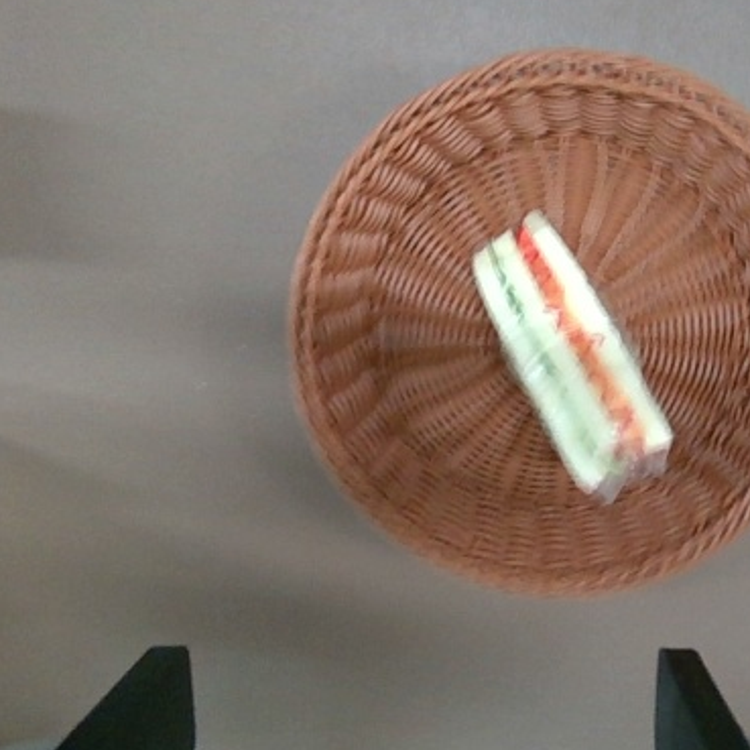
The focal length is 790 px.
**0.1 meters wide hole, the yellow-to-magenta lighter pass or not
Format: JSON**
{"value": null}

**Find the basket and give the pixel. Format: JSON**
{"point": [385, 417]}

